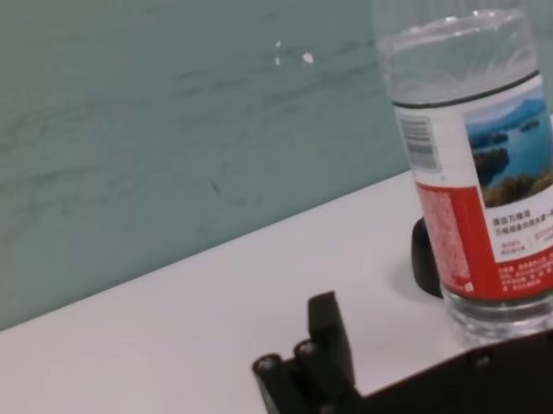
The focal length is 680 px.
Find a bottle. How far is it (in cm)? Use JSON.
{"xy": [457, 58], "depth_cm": 26.5}
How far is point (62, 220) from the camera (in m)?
0.516
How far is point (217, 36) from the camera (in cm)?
53.7
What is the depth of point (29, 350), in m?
0.465
